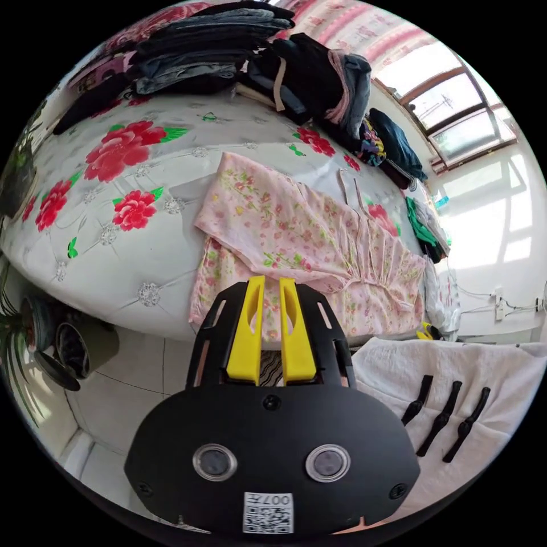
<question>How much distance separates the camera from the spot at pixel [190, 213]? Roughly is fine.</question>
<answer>21cm.</answer>
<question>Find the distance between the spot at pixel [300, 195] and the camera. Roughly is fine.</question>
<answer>25cm.</answer>
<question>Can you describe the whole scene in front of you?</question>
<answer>I'm looking at a bed with a white cover printed with red flowers, and a pink floral garment lies on it near my yellow-tipped gripper. Stacks of folded dark clothes and other garments sit toward the far side of the bed. There is a window on the right, and a white cloth with three black strap-like items lies at the lower right.</answer>
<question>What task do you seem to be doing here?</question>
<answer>I seem to be folding or sorting clothes.</answer>
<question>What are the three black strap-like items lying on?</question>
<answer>A white cloth</answer>
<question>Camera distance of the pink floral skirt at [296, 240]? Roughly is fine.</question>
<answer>26cm.</answer>
